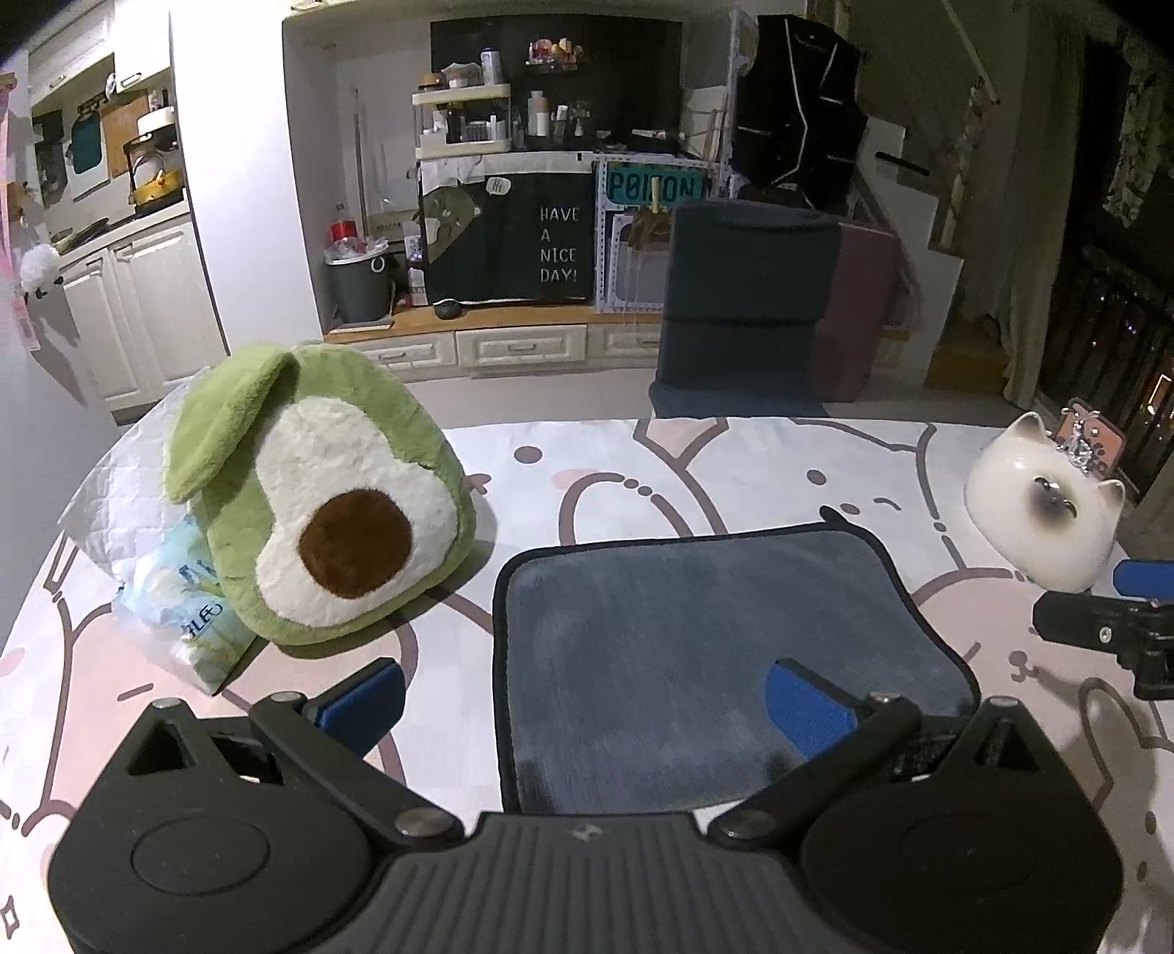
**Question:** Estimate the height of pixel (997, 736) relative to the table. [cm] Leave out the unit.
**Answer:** 22.1

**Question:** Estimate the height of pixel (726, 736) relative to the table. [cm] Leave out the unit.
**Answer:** 2.5

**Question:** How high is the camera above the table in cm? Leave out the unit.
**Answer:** 29.8

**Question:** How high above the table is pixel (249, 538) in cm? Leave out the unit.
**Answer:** 9.1

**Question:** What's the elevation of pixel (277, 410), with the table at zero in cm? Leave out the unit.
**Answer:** 14.3

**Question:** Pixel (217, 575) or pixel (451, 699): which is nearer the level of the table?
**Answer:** pixel (451, 699)

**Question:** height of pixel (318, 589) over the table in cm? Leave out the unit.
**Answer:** 5.9

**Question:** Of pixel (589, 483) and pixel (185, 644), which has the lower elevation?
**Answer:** pixel (589, 483)

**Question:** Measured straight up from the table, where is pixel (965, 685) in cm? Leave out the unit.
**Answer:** 3.8

